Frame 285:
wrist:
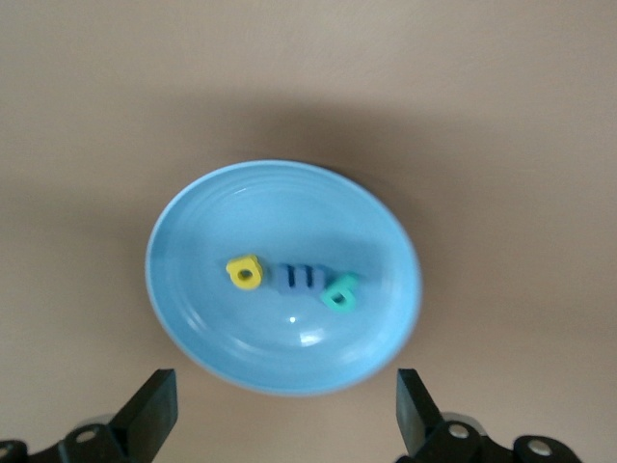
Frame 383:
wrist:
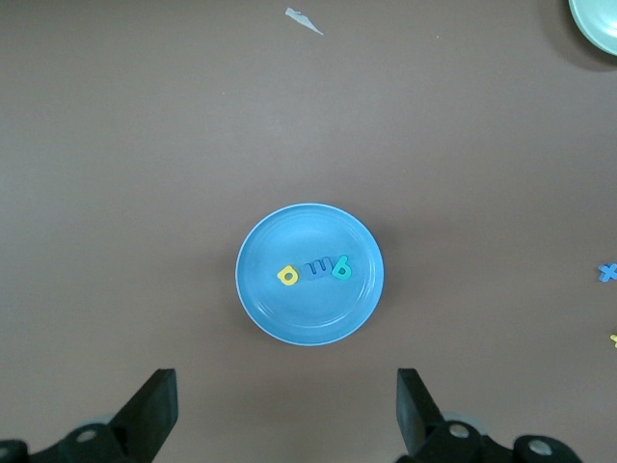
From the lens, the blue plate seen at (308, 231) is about 511 millimetres away.
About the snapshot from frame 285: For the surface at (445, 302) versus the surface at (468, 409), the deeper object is the surface at (468, 409).
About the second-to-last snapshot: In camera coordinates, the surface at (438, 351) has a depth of 318 millimetres.
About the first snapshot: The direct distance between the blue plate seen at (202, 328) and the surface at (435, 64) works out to 257 millimetres.
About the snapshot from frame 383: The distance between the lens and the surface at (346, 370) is 551 millimetres.
